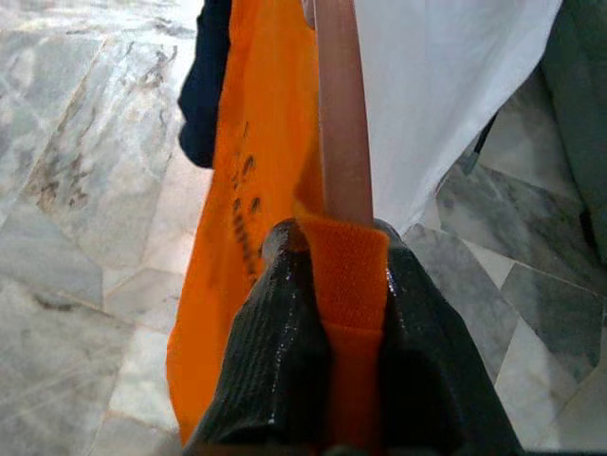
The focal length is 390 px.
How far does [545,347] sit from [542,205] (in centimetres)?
40.4

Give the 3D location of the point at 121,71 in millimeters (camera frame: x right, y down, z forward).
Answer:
(-548, -463, 1165)

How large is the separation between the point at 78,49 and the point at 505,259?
137.1cm

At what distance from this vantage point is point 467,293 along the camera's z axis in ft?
2.895

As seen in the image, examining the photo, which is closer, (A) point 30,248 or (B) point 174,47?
(A) point 30,248

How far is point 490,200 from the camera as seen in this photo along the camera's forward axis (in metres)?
1.046

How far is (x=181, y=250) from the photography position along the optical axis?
2.784 ft

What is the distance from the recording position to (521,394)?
30.62 inches

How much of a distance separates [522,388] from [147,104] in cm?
115.4

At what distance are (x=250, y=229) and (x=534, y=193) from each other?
1.119 m

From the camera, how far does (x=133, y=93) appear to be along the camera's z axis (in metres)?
1.115

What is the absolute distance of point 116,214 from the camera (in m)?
0.878

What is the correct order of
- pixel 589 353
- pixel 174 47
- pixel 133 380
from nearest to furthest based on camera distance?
pixel 133 380, pixel 589 353, pixel 174 47

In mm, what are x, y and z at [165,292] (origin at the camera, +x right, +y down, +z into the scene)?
(-283, 136, 794)

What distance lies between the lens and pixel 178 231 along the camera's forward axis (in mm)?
873

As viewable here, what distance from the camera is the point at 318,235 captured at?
0.213 ft

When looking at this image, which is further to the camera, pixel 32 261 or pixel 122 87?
pixel 122 87
